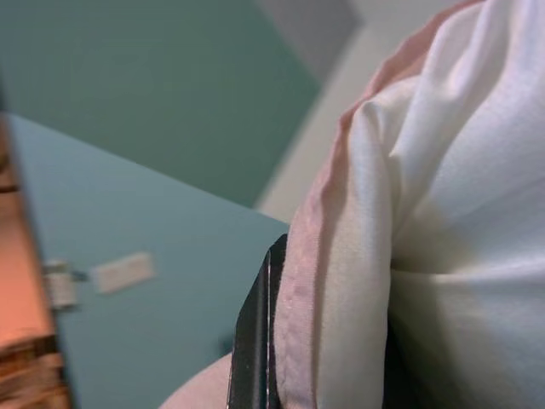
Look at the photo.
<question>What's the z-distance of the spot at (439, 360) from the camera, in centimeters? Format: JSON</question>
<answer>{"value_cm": 6.8}</answer>
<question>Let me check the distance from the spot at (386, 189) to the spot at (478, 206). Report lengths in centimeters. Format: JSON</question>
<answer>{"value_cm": 1.8}</answer>
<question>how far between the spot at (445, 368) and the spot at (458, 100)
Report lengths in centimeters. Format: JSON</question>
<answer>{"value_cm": 5.2}</answer>
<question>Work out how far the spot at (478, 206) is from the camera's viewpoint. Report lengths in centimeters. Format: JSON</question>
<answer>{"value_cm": 6.5}</answer>
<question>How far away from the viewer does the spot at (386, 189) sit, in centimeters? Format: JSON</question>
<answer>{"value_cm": 6.4}</answer>
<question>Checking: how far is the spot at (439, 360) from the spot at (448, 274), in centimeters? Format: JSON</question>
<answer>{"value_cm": 1.8}</answer>
